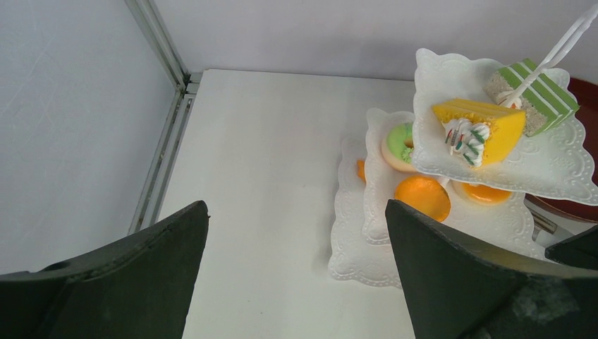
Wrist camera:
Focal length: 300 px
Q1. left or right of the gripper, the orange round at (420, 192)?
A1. Right.

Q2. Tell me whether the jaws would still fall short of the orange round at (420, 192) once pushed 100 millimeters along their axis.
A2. Yes.

